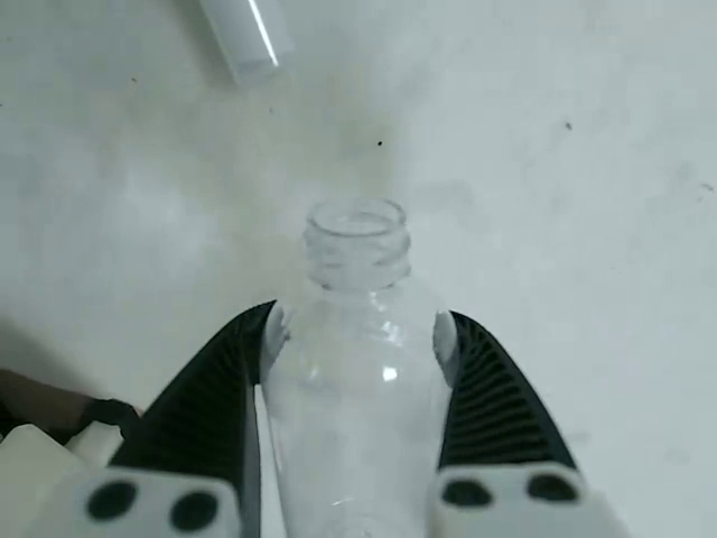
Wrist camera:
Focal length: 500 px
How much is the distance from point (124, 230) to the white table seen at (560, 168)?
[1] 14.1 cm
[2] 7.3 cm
1

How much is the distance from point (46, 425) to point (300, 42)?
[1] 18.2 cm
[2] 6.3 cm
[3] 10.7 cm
1

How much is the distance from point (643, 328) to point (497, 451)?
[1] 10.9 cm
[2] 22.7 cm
1

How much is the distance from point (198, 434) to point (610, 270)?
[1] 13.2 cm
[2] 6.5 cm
1

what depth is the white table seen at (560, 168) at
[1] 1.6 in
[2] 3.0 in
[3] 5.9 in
3

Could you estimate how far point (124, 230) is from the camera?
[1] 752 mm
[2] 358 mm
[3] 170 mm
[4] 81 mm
3

